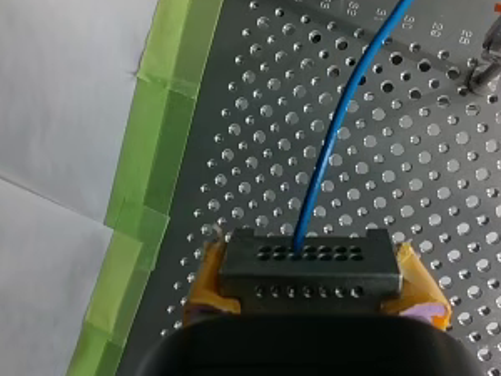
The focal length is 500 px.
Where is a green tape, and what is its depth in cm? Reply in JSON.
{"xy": [179, 45], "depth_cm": 38.0}
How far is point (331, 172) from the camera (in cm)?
36.6
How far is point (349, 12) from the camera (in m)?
0.356
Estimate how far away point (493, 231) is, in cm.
34.9
